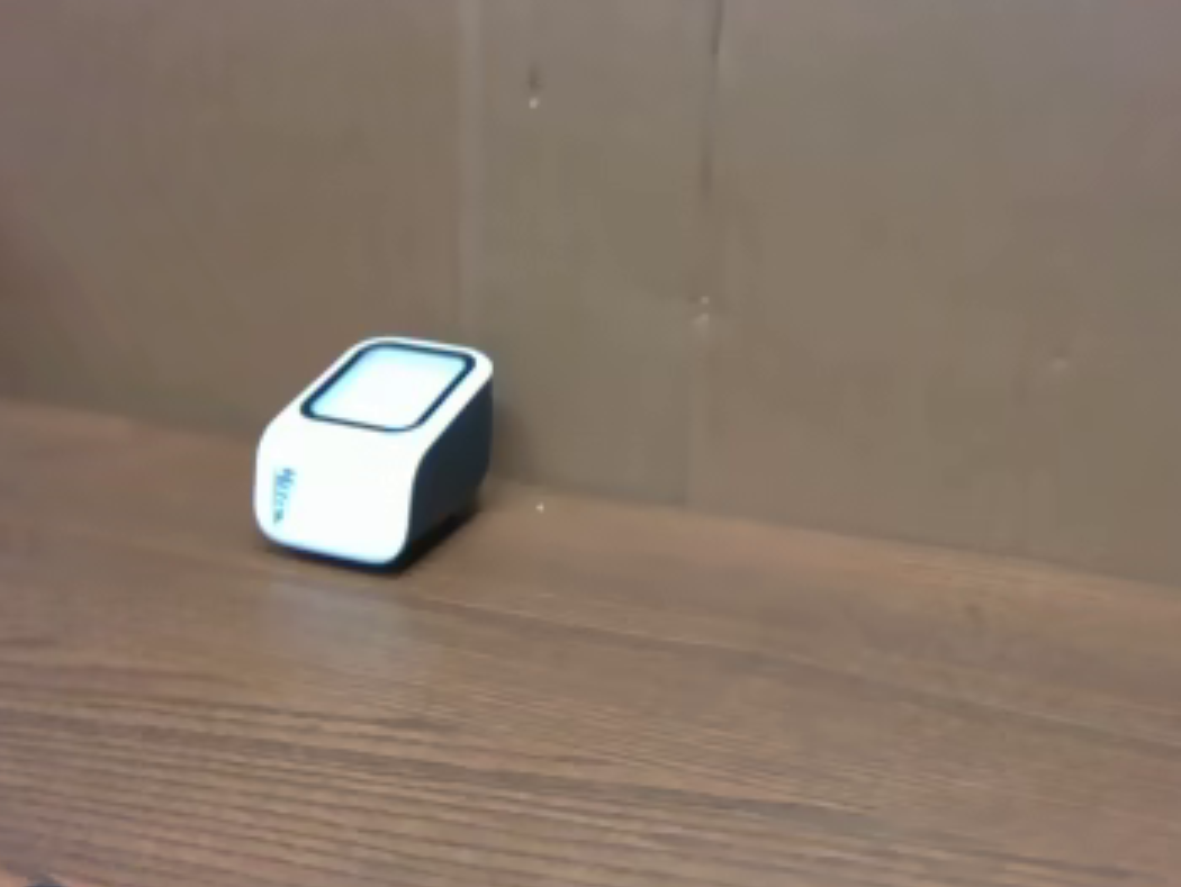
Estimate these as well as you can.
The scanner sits 54.0 centimetres from the camera.
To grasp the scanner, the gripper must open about 11.6 centimetres.
